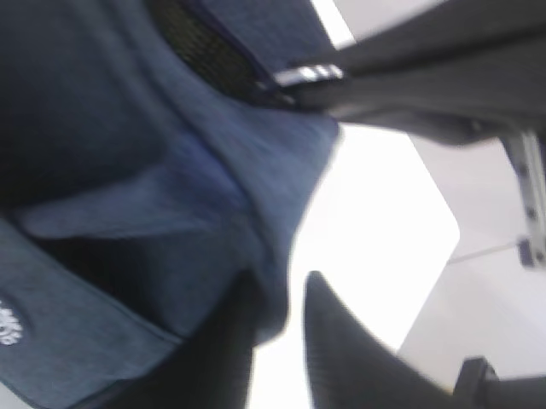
(1) Pixel (408,394) is how far from the camera? Report lengths in millimetres.
Solution: 64 millimetres.
(2) Ranking pixel (190,340) and pixel (311,292) by distance from the camera, which comes out farther?
Solution: Pixel (311,292).
(3) Let me know the depth of pixel (200,335). Report lengths in millimetres.
Solution: 85 millimetres.
